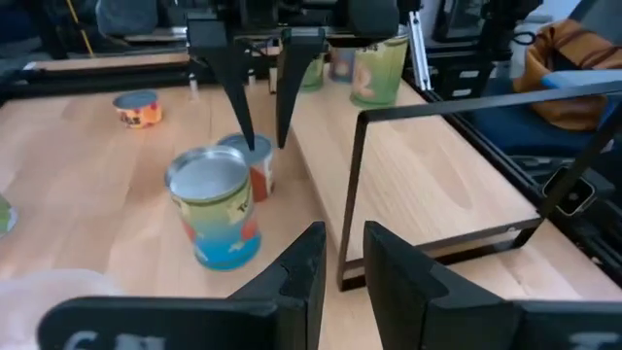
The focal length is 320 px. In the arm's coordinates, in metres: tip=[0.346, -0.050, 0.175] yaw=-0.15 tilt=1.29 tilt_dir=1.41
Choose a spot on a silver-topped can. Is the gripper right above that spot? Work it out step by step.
Silver-topped can: at (208, 180)
Spot straight below the gripper: below the picture
Offset right in the picture ≈ -0.093 m
Offset up in the picture ≈ 0.127 m
Picture right, in the arm's axes = (cos(yaw), sin(yaw)) = (cos(-0.15), sin(-0.15)) = (0.989, -0.149)
Picture up, in the arm's axes = (-sin(yaw), cos(yaw)) = (0.149, 0.989)
Move = offset right × picture right + offset up × picture up = -0.093 × (0.989, -0.149) + 0.127 × (0.149, 0.989) = (-0.073, 0.139) m
Target = tip + move = (0.346, -0.050) + (-0.073, 0.139) = (0.273, 0.089) m
Length of the move = √((-0.073)² + 0.139²) = 0.157 m
Lined up (within 0.02 m)? 0.157 ≥ 0.02, so no
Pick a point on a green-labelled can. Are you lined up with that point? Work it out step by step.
Green-labelled can: at (379, 58)
Spot straight below the gripper: below the picture
Offset right in the picture ≈ 0.074 m
Offset up in the picture ≈ 0.330 m
Picture right, in the arm's axes = (cos(yaw), sin(yaw)) = (cos(-0.15), sin(-0.15)) = (0.989, -0.149)
Picture up, in the arm's axes = (-sin(yaw), cos(yaw)) = (0.149, 0.989)
Move = offset right × picture right + offset up × picture up = 0.074 × (0.989, -0.149) + 0.330 × (0.149, 0.989) = (0.122, 0.315) m
Target = tip + move = (0.346, -0.050) + (0.122, 0.315) = (0.468, 0.265) m
Length of the move = √(0.122² + 0.315²) = 0.338 m
Lined up (within 0.02 m)? 0.338 ≥ 0.02, so no
